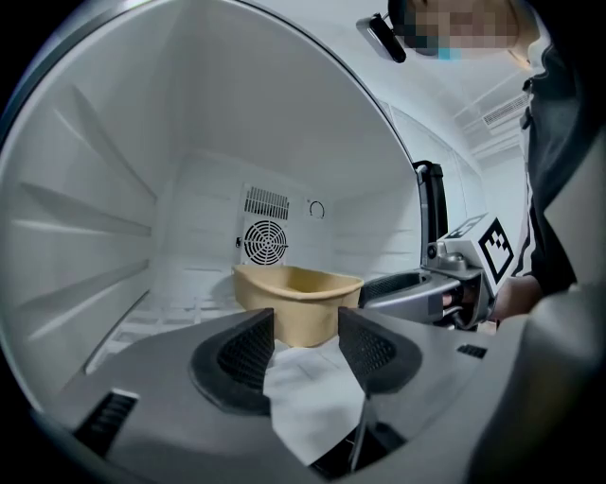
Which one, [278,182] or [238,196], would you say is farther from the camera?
[278,182]

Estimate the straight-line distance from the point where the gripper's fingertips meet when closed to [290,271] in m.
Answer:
0.090

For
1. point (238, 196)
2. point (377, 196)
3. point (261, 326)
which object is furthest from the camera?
point (377, 196)

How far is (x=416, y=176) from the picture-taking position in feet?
0.721

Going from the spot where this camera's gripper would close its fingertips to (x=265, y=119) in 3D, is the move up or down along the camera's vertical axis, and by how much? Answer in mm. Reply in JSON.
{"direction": "up", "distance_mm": 194}

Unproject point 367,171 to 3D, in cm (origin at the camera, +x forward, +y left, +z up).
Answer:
(22.3, -10.8, 12.2)

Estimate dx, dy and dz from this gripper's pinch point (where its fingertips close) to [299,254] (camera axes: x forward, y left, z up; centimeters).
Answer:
(19.6, 2.1, 2.5)

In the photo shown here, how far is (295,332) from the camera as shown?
0.095m

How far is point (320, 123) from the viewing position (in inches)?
5.43

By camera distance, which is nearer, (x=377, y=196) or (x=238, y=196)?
(x=238, y=196)

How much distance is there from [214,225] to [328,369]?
35.2 cm

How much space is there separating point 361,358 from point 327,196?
0.330m

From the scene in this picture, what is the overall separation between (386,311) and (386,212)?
0.212 m

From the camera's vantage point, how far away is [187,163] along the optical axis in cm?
16.8

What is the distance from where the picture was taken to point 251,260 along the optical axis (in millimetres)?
232

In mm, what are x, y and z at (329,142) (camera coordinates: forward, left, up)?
(168, -32, 133)

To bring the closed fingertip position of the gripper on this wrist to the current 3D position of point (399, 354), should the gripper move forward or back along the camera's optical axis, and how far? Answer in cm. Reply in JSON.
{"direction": "back", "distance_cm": 7.0}

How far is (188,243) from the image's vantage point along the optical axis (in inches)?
6.99

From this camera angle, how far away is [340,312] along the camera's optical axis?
93 millimetres

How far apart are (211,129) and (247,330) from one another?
227 millimetres

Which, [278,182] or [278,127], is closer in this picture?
[278,127]

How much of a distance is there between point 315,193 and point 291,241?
0.133 metres

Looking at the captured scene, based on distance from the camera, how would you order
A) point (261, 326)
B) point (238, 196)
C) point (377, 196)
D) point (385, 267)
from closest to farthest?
1. point (261, 326)
2. point (238, 196)
3. point (385, 267)
4. point (377, 196)

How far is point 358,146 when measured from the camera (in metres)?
0.171

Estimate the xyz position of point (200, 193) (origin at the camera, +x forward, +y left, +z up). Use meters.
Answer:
(0.186, 0.163, 0.075)

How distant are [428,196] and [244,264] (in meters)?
0.351

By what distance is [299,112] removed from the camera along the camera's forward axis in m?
0.123
